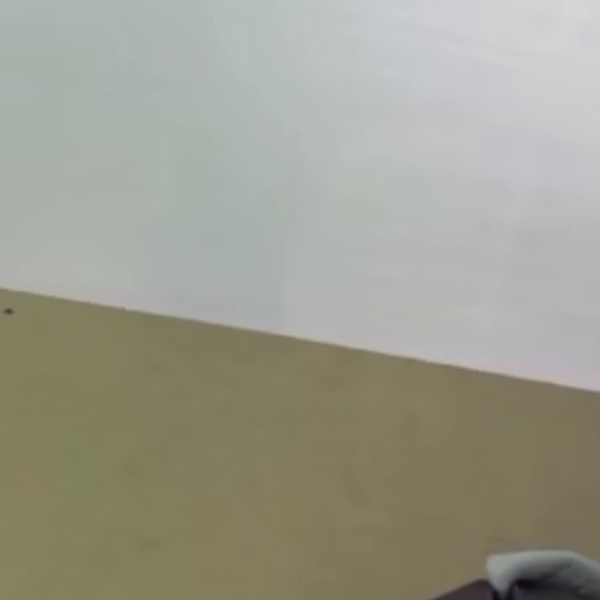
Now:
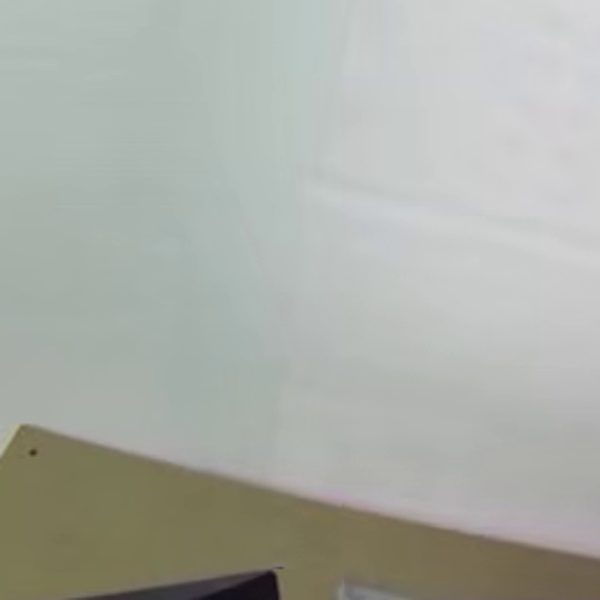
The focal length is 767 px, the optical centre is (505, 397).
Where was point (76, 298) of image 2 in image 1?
[59, 128]
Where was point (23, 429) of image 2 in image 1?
[0, 292]
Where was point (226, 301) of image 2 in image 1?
[224, 109]
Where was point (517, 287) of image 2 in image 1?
[545, 71]
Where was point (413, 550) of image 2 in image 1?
[442, 393]
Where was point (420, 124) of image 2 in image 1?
out of view
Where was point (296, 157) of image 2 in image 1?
out of view
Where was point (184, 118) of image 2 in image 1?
out of view
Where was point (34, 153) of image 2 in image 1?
out of view
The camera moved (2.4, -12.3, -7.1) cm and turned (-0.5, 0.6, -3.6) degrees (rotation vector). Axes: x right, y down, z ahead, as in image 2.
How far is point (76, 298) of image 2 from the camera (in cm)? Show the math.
Match in image 1: (59, 128)
Lens distortion: too large to triangulate
Depth by eye ≈ 47.1 cm
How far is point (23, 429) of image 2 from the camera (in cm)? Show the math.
Match in image 1: (0, 292)
Lens distortion: too large to triangulate
Depth by eye ≈ 51.6 cm
